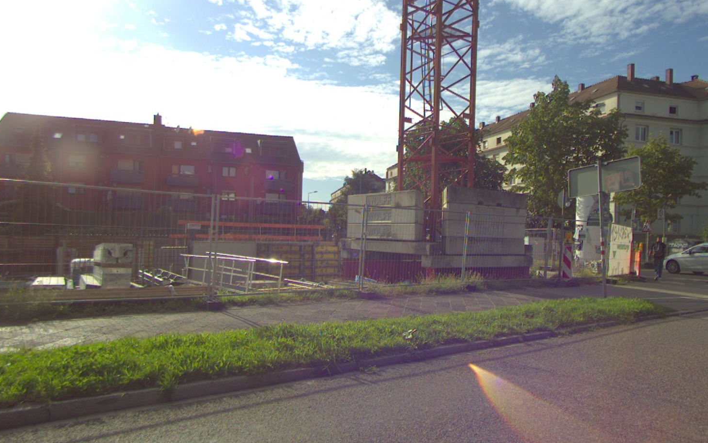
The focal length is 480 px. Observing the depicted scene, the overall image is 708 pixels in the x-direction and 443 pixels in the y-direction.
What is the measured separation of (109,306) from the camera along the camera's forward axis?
781 cm

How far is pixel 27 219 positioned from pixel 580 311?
40.9 m

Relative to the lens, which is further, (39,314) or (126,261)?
(126,261)

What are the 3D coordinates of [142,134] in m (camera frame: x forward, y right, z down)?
(53.29, -24.30, -9.56)

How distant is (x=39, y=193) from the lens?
36822 mm

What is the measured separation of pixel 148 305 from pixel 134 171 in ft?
159

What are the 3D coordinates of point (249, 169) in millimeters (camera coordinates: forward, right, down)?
(58063, -12952, -6141)

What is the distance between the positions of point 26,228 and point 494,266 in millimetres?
36566

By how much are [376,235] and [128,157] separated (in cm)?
4527

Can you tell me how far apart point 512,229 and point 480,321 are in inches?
385

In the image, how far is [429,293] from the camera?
444 inches

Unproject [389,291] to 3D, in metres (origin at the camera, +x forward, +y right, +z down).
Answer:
(10.96, 0.80, 1.53)

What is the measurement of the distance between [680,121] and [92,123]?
63.6m

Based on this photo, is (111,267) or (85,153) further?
(85,153)

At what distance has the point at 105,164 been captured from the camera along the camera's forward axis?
5186 cm

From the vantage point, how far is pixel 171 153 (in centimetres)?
5429

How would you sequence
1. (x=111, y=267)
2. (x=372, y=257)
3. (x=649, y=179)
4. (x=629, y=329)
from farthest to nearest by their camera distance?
(x=649, y=179), (x=372, y=257), (x=111, y=267), (x=629, y=329)

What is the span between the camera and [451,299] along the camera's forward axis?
417 inches

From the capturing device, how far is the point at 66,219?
4046 centimetres

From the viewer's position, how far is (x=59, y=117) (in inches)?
2157

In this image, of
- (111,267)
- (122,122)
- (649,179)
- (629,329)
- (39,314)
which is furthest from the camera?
(122,122)

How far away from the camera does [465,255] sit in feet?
51.5

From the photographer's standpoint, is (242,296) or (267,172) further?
(267,172)
